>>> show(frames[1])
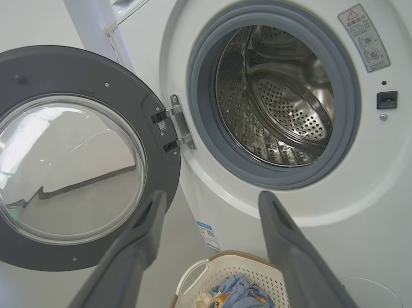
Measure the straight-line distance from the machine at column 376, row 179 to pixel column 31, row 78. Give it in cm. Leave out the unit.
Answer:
56.4
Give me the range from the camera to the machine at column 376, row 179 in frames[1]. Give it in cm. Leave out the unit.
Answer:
32.6
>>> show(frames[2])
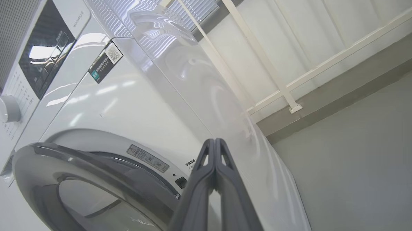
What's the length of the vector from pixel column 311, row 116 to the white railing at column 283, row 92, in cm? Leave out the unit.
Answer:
20.0
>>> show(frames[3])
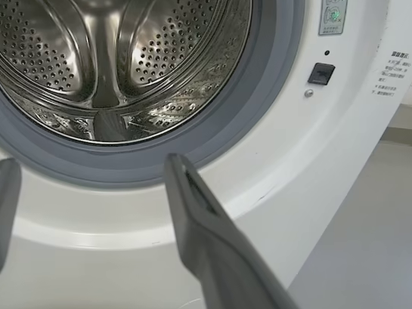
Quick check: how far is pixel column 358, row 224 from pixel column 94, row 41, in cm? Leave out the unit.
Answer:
74.3
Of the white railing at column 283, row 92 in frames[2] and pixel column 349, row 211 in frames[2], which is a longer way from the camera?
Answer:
white railing at column 283, row 92 in frames[2]
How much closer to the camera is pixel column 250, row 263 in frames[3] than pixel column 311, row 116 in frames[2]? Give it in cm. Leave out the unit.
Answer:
82.8
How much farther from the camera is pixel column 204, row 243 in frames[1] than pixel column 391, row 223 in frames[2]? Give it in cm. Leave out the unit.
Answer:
38.8
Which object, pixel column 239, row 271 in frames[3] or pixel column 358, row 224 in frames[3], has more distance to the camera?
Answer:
pixel column 358, row 224 in frames[3]
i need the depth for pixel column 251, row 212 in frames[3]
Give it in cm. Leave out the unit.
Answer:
46.1
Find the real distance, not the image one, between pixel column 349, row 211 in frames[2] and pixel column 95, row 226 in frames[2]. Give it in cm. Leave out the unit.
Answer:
71.3
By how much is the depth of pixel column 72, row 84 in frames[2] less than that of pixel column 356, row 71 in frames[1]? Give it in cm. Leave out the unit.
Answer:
4.0
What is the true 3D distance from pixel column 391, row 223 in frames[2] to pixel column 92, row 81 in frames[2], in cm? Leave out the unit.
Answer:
71.8
